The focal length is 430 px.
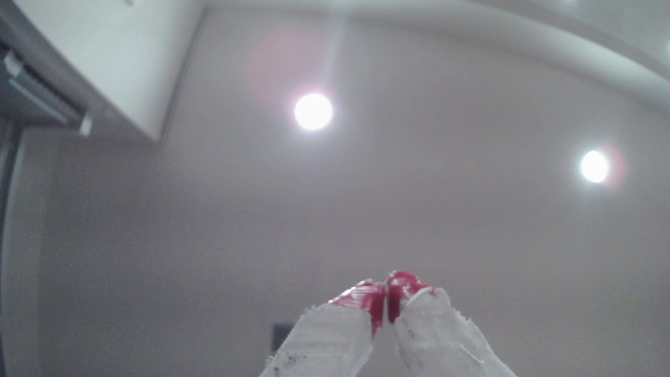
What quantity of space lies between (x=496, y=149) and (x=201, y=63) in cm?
84.4

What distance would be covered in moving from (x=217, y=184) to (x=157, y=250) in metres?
0.241

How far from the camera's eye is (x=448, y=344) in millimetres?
80

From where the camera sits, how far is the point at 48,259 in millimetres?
998

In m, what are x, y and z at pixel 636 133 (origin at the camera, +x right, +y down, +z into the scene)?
(0.920, -0.208, 1.079)

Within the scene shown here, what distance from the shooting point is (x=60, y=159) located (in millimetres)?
1063

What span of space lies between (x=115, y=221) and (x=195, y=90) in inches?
16.96

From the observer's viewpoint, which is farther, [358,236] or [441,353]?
[358,236]

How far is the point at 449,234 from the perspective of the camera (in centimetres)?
101.4

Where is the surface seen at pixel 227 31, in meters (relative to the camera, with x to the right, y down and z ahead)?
(-0.364, -0.485, 1.132)

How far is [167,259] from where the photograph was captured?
1.005 meters

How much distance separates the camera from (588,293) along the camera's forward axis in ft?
3.209

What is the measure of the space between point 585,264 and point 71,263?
1.464 meters

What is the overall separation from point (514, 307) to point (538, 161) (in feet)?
1.279

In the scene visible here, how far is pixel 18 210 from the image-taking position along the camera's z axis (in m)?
0.955

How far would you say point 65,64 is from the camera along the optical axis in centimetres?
55.8

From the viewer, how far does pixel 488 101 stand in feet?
3.569

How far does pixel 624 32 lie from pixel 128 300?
1642 mm

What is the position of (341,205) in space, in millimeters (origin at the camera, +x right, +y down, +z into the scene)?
(-26, 19, 1031)

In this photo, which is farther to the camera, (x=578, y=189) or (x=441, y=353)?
(x=578, y=189)

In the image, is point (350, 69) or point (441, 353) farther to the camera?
point (350, 69)
